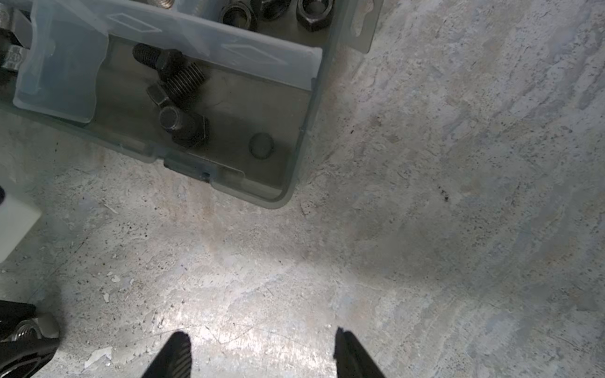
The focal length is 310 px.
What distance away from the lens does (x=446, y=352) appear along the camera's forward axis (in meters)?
0.188

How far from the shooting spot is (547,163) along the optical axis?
0.188 m

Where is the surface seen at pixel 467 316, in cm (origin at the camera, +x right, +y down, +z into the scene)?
(8.6, 6.3, 18.8)

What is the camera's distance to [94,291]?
0.633 feet

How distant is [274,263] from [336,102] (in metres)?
0.097

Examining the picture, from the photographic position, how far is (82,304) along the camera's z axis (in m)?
0.193

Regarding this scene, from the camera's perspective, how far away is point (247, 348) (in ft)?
0.625

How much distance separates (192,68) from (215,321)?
14.4 cm

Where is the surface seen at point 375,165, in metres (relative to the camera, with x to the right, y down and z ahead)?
(0.041, -0.013, 0.190)

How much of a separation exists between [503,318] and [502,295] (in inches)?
0.43

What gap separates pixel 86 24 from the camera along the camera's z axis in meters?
0.167

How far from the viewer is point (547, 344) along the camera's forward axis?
0.611ft

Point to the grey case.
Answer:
[298,144]

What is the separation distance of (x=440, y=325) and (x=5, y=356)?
0.227 metres

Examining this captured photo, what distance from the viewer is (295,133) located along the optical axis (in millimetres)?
189
